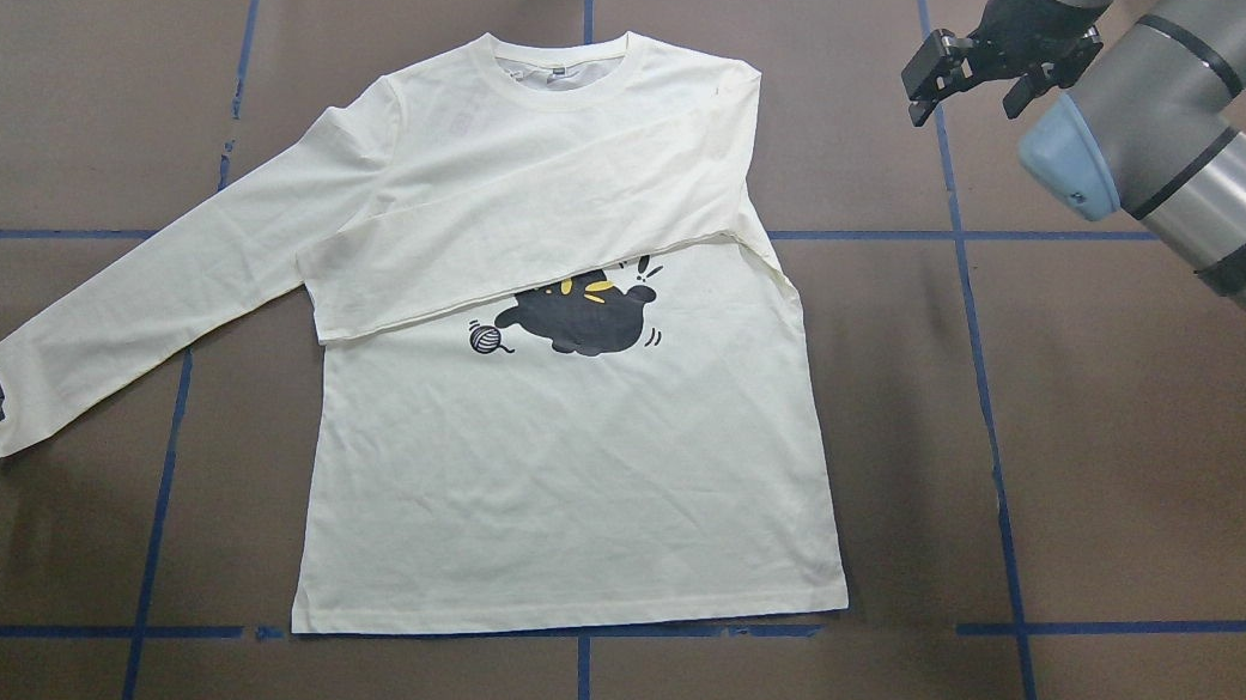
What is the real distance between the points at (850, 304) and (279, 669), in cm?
64.7
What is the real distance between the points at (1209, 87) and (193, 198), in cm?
90.2
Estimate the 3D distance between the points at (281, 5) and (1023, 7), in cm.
80.1
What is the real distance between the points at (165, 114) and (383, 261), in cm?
32.6
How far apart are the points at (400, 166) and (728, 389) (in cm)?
42.7
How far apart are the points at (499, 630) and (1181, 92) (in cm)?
65.3
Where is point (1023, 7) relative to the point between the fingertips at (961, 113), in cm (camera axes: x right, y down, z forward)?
-2.0, -3.5, -15.5
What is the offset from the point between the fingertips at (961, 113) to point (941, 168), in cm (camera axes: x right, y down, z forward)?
4.9, 1.6, 16.9
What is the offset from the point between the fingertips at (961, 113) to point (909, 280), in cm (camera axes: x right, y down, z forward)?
-0.4, 14.5, 12.2
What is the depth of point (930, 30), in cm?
99.8
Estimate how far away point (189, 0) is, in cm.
100.4
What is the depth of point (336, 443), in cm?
81.6
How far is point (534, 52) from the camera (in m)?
0.976
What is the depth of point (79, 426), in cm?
81.9
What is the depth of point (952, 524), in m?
0.793
